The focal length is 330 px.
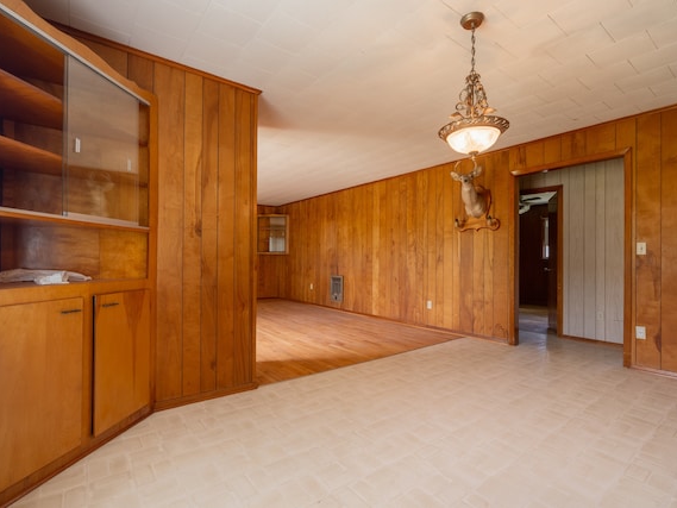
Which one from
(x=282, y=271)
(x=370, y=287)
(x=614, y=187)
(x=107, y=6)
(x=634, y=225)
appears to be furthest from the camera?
(x=282, y=271)

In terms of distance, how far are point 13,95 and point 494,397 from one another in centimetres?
355

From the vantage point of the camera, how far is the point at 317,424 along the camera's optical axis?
7.11ft

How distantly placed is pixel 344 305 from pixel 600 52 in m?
5.51

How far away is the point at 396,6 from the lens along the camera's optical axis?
1.87 m

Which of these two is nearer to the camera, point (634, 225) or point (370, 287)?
point (634, 225)

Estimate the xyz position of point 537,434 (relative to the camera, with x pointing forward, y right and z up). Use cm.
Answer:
(203, 121, -110)

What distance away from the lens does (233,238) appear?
8.84 ft

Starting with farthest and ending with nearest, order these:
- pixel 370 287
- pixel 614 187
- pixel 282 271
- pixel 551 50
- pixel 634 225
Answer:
1. pixel 282 271
2. pixel 370 287
3. pixel 614 187
4. pixel 634 225
5. pixel 551 50

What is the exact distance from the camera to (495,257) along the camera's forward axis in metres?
4.39

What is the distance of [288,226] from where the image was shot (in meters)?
8.64

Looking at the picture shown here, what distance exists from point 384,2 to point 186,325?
7.99 ft

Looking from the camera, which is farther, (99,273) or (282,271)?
(282,271)

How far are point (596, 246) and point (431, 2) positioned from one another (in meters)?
4.10

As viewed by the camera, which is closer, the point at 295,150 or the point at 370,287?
the point at 295,150

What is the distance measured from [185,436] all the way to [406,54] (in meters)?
2.85

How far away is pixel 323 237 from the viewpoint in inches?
298

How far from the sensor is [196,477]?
162 cm

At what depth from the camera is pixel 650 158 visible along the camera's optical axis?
3224mm

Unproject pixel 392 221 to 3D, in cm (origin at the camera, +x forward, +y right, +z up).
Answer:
(588, 94, 57)

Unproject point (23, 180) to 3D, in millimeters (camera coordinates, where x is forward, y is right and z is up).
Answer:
(1951, -1846, 432)

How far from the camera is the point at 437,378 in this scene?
2996mm

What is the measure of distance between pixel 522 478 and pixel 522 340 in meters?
3.25
